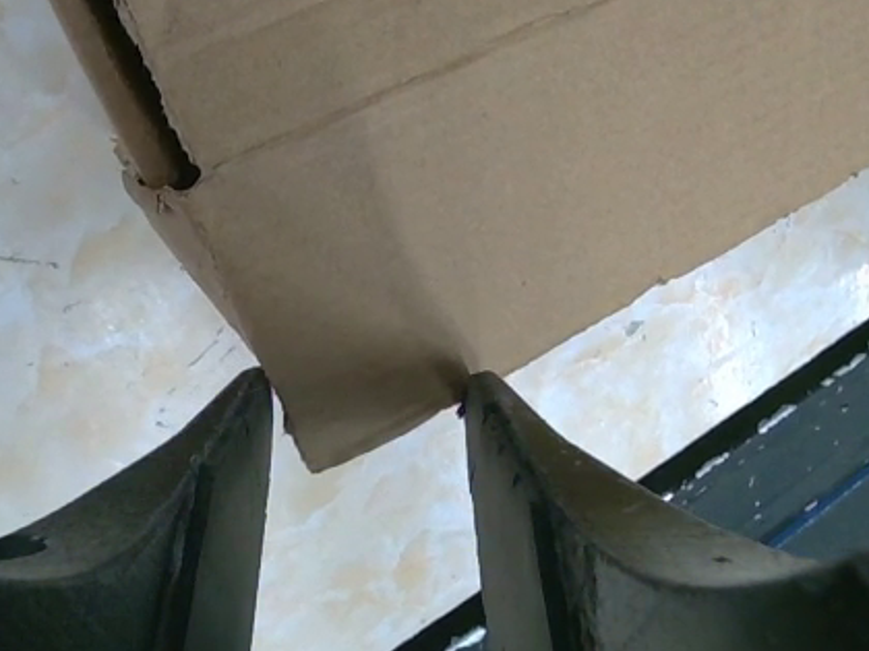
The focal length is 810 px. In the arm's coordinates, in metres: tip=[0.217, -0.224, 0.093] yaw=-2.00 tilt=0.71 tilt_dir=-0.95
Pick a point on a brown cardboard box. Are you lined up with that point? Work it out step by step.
Brown cardboard box: at (454, 65)
Where the gripper would land if it went straight down: (379, 392)
Offset right in the image: about 0.008 m
Offset up in the image: about 0.059 m
Image right, in the arm's axes = (cos(yaw), sin(yaw)) = (cos(-2.00), sin(-2.00)) = (-0.416, -0.909)
Image up, in the arm's axes = (-sin(yaw), cos(yaw)) = (0.909, -0.416)
Move = offset right * image right + offset up * image up = 0.008 * (-0.416, -0.909) + 0.059 * (0.909, -0.416) = (0.050, -0.032) m
Goal = tip + move = (0.217, -0.224) + (0.050, -0.032) = (0.267, -0.256) m
Length of the move = sqrt(0.050^2 + (-0.032)^2) = 0.059 m
Lined up (within 0.02 m)? 0.059 >= 0.02, so no
